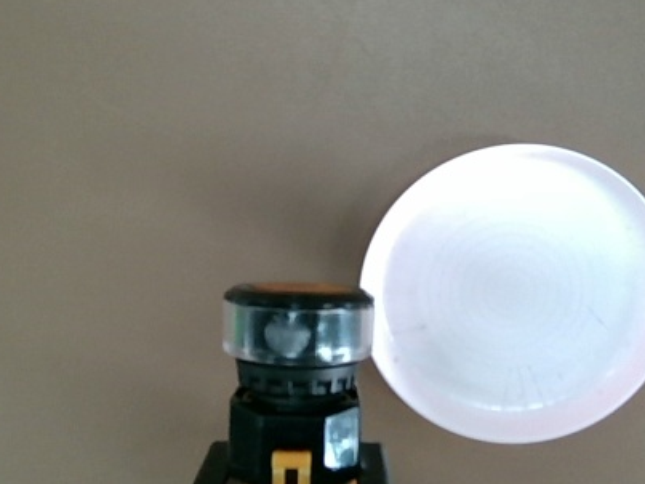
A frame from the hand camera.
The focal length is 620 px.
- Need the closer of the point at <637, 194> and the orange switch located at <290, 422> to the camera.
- the orange switch located at <290, 422>
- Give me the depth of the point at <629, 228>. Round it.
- approx. 14 inches
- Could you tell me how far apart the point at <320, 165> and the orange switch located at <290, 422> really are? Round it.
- approx. 10 inches
